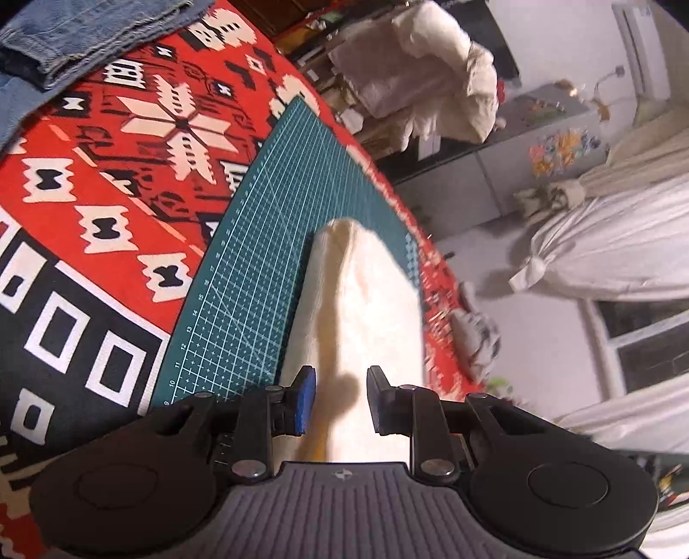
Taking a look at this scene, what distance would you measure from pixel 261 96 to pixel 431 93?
77.5 cm

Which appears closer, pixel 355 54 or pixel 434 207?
pixel 355 54

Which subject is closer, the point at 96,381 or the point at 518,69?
the point at 96,381

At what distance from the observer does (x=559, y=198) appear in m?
1.322

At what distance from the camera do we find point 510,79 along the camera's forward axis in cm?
142.7

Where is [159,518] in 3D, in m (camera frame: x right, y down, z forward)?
(-0.032, 0.038, 0.040)

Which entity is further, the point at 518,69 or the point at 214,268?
the point at 518,69

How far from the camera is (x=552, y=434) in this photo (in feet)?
0.209

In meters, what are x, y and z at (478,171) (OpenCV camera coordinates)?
(0.730, -0.701, 1.527)

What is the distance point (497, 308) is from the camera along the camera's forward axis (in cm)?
154.6

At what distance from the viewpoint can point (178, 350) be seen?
14.0cm

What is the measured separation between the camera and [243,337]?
0.177 meters

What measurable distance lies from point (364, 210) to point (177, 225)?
244 mm

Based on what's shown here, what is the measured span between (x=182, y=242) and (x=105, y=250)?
0.154ft

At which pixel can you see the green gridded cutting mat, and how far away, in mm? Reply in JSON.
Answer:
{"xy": [241, 275], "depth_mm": 187}

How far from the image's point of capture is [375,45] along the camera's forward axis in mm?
723

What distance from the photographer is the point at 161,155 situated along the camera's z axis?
15.6 cm

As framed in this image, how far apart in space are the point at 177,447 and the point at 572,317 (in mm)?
1629
